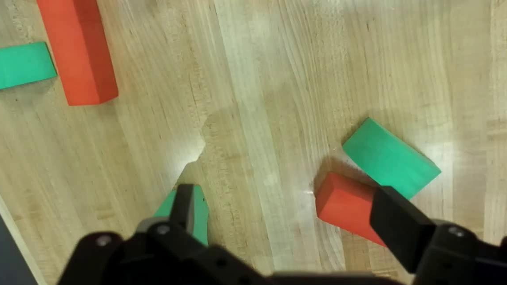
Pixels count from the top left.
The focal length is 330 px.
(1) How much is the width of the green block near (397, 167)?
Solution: Approximately 4.0 centimeters
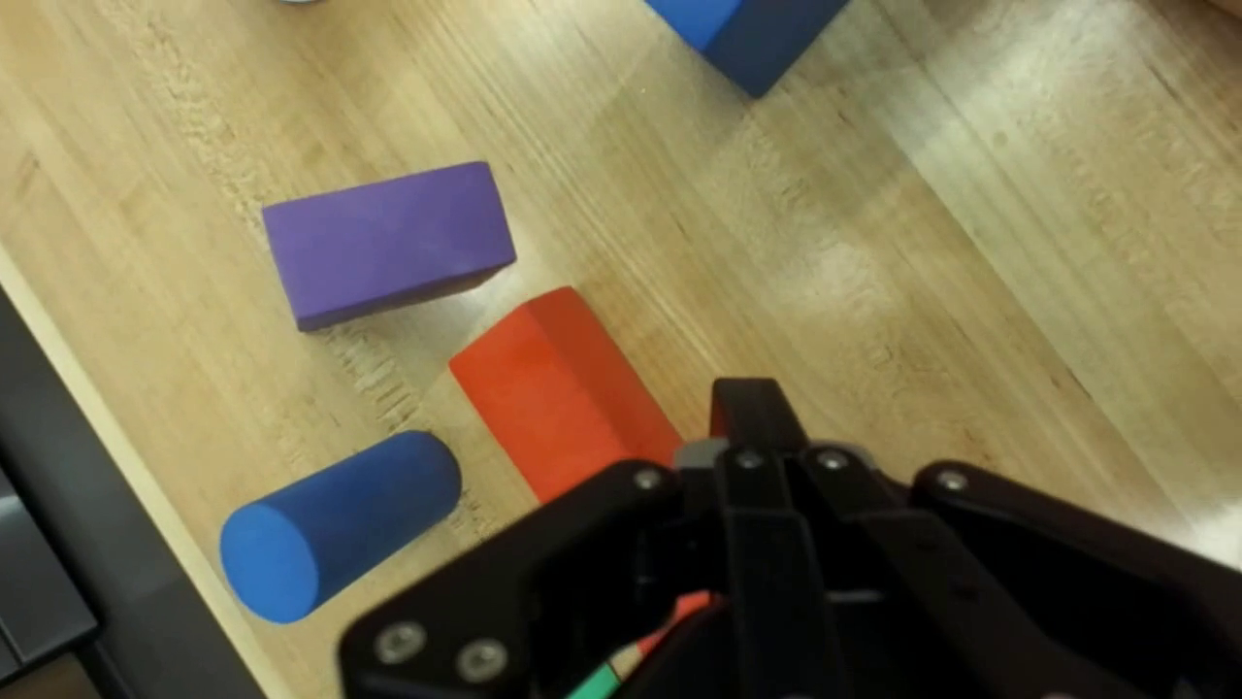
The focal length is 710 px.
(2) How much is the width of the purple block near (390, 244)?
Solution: Approximately 4.0 centimeters
